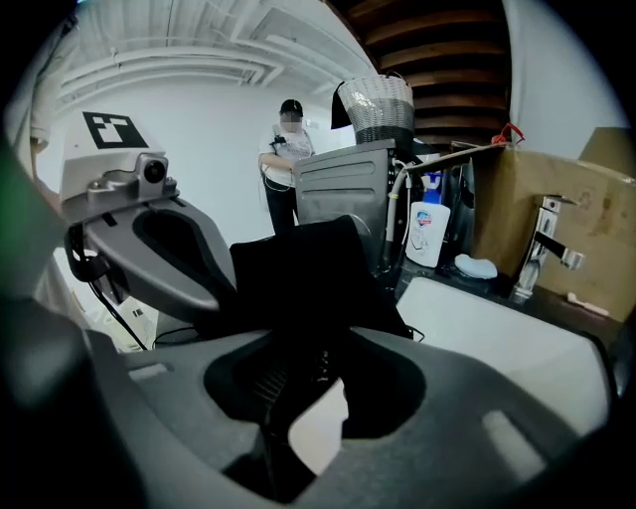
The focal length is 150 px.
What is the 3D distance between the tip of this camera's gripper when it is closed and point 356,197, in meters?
0.536

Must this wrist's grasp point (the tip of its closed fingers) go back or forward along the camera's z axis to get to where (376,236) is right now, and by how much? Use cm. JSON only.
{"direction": "forward", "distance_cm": 43.3}

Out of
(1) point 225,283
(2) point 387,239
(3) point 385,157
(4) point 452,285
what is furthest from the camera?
(2) point 387,239

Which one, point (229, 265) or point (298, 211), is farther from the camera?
point (298, 211)

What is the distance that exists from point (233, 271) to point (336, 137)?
3.089m

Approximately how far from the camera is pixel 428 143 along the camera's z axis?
56.49 inches

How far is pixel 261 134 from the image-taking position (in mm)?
1624

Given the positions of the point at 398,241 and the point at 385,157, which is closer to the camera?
the point at 385,157

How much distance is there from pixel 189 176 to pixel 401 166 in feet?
6.287

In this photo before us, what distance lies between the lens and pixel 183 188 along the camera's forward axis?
1.234 meters

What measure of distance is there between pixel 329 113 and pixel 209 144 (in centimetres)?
207.3

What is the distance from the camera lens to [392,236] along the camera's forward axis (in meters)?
0.501

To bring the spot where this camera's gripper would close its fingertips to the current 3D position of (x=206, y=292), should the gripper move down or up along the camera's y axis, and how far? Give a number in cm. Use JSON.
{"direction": "up", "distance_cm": 3.1}

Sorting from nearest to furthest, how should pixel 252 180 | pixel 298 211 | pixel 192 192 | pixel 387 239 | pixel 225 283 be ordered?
1. pixel 225 283
2. pixel 387 239
3. pixel 298 211
4. pixel 192 192
5. pixel 252 180

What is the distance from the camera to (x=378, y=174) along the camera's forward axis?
0.452m

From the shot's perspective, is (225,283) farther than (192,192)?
No

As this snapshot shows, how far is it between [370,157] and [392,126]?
32.1 centimetres

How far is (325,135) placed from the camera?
2.192 metres

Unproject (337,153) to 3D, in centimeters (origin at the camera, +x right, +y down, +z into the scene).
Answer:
(8.9, -39.4, 53.7)

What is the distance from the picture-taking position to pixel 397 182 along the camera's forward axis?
441 mm

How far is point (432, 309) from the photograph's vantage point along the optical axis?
0.611ft

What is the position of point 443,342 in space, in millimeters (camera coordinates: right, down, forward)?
(167, 118, 142)

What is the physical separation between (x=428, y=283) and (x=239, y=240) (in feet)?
6.604

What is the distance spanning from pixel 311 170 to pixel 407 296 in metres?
0.671

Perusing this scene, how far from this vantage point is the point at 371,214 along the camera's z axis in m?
0.523

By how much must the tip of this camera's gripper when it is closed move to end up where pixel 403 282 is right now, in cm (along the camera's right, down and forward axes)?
(15.1, -0.2, 11.4)

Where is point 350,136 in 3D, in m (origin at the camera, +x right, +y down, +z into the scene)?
(0.632, -2.070, 2.283)
